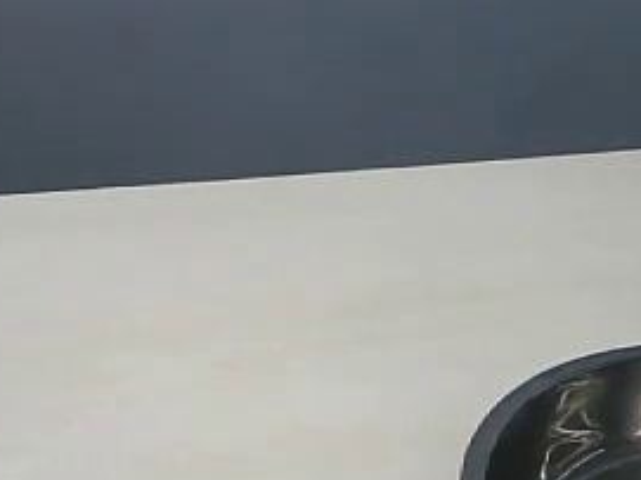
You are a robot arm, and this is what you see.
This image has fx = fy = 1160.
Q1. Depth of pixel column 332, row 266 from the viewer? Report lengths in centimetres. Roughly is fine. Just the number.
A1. 62

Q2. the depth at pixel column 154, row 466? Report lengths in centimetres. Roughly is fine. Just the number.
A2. 45

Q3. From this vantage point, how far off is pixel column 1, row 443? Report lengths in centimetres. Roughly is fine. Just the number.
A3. 46

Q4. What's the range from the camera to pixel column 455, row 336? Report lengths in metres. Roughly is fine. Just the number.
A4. 0.55

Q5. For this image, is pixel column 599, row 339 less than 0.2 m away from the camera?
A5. nope

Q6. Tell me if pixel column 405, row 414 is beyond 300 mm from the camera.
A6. yep

